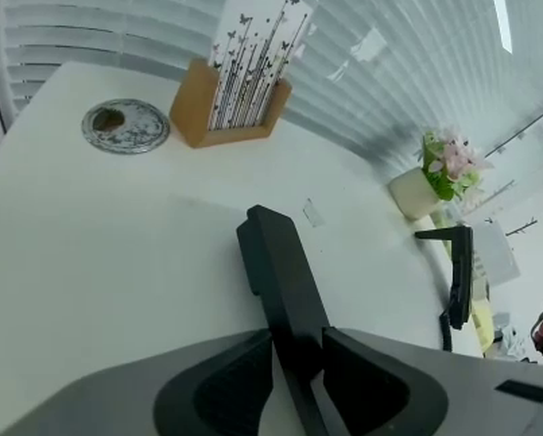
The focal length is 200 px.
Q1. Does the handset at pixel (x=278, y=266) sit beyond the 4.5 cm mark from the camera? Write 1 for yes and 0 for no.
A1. 1

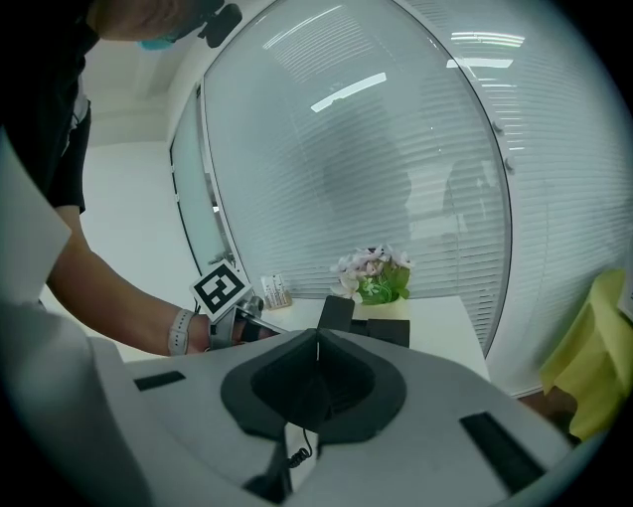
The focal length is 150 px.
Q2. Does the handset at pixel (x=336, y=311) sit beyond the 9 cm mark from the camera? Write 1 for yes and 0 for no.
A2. 1

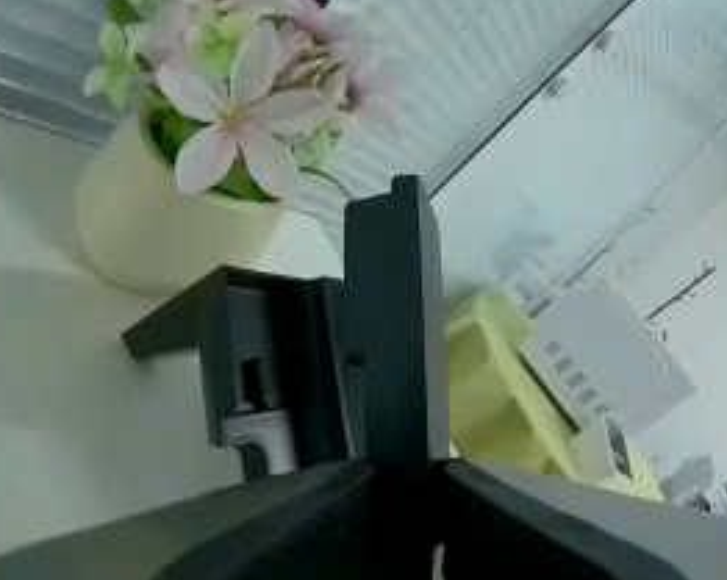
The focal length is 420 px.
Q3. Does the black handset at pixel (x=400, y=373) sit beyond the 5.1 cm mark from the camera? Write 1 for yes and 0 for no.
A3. 1

